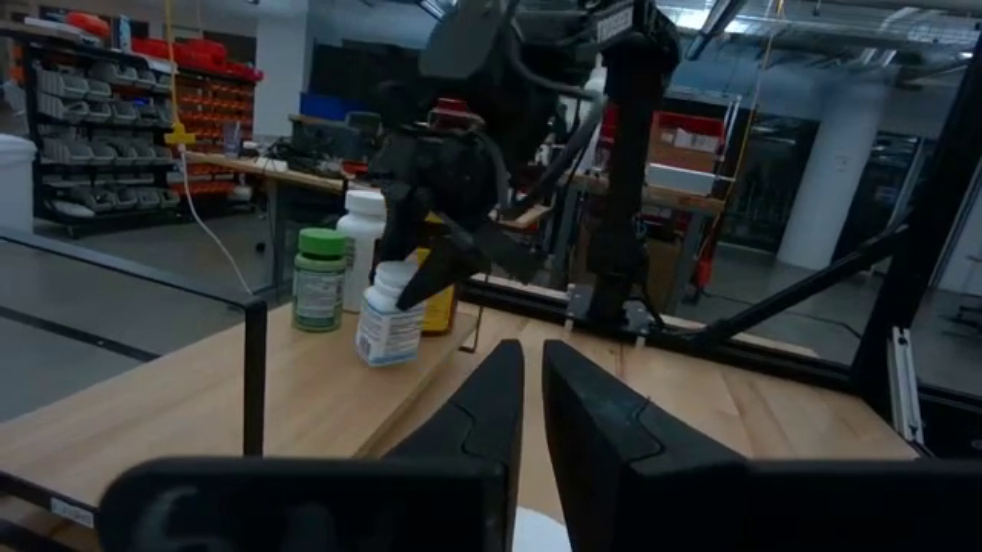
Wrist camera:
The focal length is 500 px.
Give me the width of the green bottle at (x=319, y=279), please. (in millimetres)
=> 47 mm
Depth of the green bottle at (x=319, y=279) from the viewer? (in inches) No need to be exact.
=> 19 in
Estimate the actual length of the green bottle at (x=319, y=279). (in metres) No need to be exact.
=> 0.10 m
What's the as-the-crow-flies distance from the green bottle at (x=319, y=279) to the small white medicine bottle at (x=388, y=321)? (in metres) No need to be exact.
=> 0.09 m
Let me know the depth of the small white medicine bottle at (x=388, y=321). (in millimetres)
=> 430 mm
